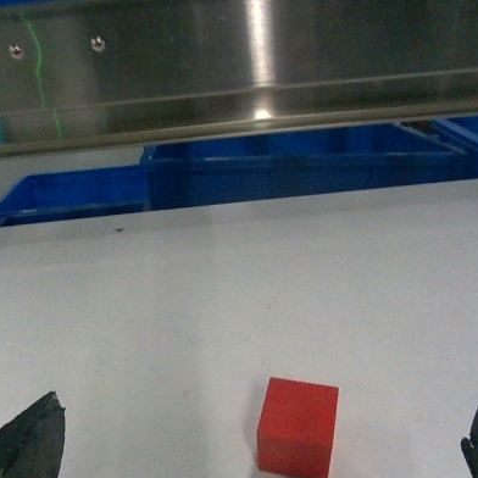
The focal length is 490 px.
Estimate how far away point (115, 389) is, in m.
0.302
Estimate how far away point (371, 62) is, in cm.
36.0
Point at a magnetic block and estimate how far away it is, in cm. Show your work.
Location: (298, 427)
Edge pixels: (289, 475), (304, 382)
Size in the image = √((304 - 289)² + (475 - 382)²) = 94 px
Actual size ≈ 4.7 cm
Depth = focal length · actual size / size in the image = 490 · 4.7 / 94 = 24.5 cm
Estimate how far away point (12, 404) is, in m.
0.300
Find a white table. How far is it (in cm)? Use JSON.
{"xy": [126, 342], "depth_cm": 33.3}
